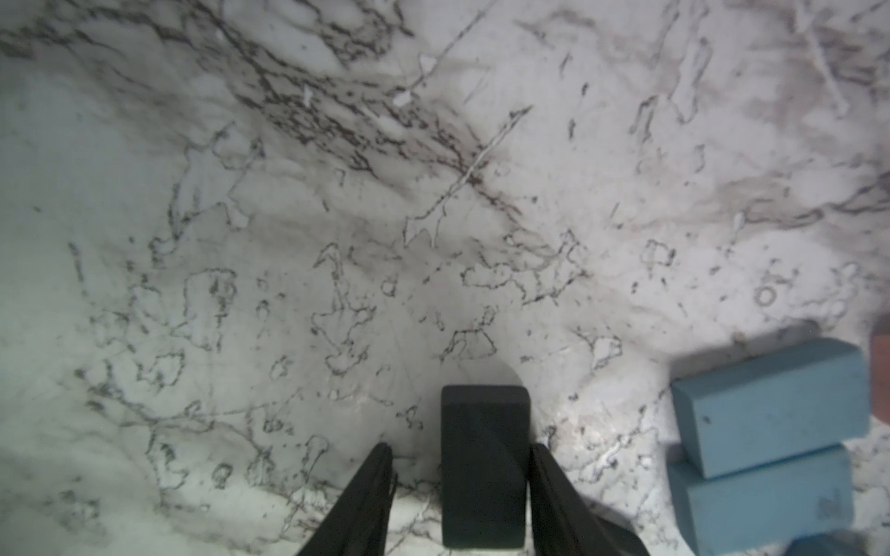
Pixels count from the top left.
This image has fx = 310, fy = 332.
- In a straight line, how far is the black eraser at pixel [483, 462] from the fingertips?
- 13 mm
